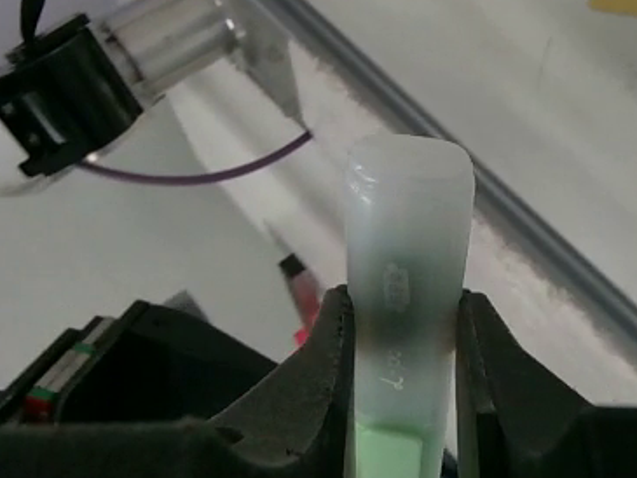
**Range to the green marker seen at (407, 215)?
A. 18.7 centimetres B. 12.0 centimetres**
B.

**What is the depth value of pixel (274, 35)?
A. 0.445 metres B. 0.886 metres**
A.

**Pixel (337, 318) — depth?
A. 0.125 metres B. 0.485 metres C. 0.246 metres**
A.

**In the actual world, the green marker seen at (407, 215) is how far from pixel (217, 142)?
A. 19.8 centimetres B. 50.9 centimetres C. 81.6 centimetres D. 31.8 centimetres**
C.

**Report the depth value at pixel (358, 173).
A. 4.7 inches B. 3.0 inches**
A.

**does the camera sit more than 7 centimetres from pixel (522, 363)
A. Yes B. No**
A.

